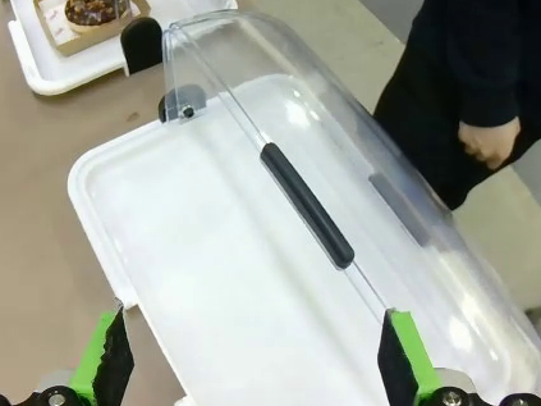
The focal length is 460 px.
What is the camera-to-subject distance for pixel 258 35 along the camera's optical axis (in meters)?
0.387

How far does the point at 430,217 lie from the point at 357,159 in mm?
68

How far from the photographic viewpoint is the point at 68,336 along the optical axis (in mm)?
416

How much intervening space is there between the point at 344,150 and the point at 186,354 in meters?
0.238

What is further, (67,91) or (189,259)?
(67,91)

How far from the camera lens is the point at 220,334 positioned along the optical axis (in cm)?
42.9

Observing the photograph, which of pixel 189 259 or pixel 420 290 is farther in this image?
pixel 189 259

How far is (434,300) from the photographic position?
28.3cm

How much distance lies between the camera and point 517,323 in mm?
296

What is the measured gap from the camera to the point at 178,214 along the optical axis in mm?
481

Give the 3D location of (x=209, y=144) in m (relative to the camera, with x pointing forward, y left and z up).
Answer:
(0.524, 0.070, 0.067)

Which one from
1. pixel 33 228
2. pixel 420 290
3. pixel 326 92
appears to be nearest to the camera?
pixel 420 290

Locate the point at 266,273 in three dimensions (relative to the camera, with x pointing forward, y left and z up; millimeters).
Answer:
(462, 4, -71)

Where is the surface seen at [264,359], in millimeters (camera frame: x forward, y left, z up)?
(422, 5, -147)

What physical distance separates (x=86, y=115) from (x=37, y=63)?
12.2 cm

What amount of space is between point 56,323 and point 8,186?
0.179m

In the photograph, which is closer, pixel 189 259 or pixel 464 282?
pixel 464 282

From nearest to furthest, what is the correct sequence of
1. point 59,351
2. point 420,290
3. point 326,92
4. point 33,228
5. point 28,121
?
point 420,290 < point 326,92 < point 59,351 < point 33,228 < point 28,121

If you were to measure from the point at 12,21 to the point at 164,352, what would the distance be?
0.559 meters

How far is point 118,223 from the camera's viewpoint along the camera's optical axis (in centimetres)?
46.8

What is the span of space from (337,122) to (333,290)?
0.605 ft

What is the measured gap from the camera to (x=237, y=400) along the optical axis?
40.0cm

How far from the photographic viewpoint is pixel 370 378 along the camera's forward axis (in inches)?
16.56
